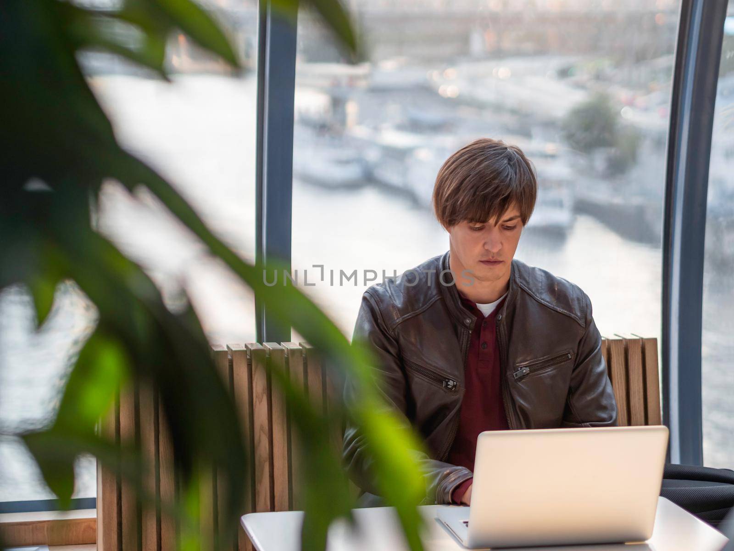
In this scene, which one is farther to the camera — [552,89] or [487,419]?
[552,89]

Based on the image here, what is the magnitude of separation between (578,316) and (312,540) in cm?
463

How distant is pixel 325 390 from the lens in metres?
0.38

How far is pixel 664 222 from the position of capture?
23.6ft

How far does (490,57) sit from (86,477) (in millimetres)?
6472

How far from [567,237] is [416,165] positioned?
889mm

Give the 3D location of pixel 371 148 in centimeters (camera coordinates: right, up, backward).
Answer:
(2, 52, -668)

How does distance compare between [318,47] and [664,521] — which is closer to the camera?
[318,47]

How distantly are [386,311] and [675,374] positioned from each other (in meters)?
2.63

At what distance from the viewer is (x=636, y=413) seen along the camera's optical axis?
6066 mm

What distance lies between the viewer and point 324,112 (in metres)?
6.49

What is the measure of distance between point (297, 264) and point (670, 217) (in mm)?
6867

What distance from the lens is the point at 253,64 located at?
0.40 meters

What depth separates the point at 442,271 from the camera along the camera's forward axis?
4.87 metres

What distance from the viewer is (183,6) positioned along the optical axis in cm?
39

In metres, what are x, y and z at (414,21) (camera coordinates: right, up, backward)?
(0.02, 0.13, -0.81)

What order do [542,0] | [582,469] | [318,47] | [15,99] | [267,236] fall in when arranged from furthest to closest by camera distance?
[542,0] → [267,236] → [582,469] → [318,47] → [15,99]

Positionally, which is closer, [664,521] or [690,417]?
[664,521]

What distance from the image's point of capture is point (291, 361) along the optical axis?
47 centimetres

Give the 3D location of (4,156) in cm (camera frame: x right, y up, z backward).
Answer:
(-8, 3, -35)

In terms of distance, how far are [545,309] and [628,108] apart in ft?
8.22

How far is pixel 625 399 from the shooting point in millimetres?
6082

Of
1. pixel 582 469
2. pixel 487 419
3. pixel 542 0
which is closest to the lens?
pixel 582 469
